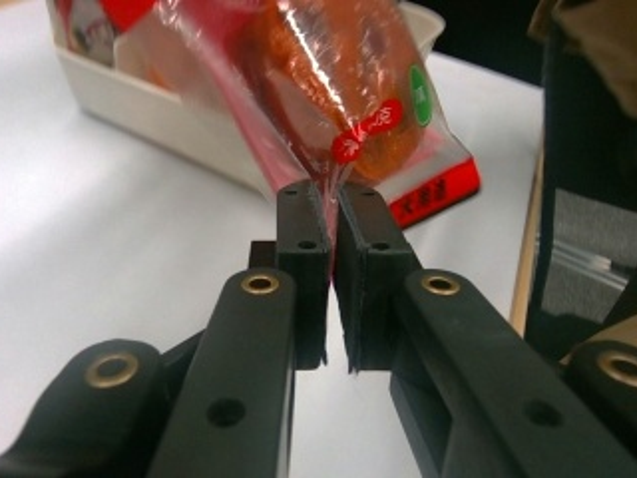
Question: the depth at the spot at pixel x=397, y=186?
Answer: approx. 13.0 cm

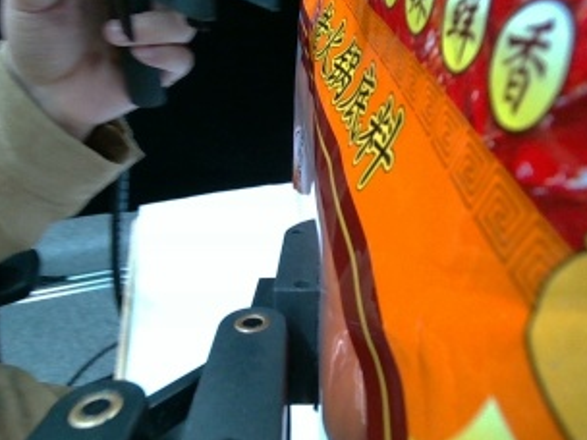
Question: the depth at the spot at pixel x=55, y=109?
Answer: approx. 28.9 cm

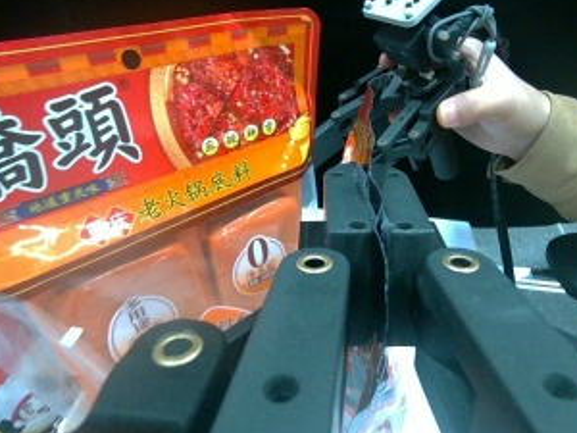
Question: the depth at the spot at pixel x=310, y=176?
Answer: approx. 25.5 cm

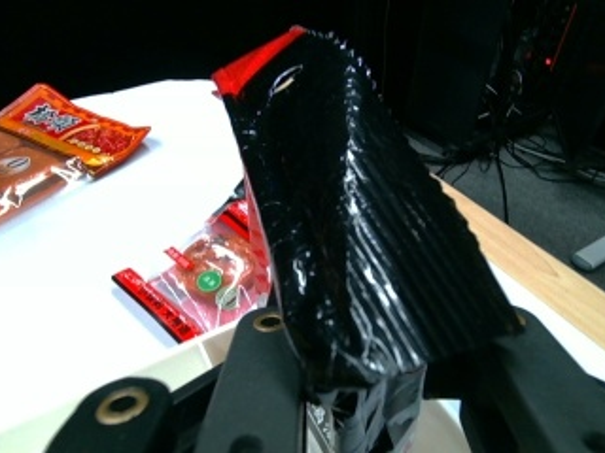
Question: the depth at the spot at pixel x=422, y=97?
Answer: approx. 156.2 cm

